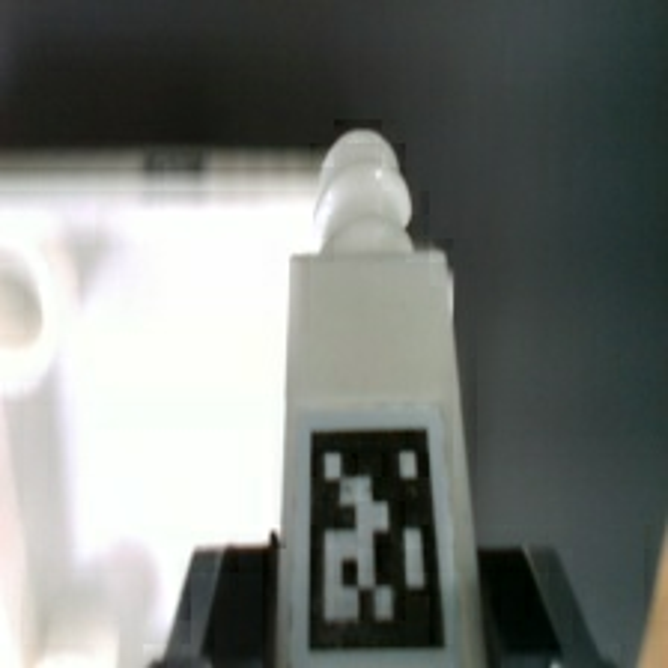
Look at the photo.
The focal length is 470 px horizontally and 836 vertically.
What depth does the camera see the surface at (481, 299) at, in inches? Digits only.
8.9
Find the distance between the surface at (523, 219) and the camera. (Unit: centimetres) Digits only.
21.9
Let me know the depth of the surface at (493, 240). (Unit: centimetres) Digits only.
21.9
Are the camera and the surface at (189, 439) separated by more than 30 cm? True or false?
False
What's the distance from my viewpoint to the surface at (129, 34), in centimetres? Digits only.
17.8
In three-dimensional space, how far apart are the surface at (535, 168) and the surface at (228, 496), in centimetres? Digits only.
16.7
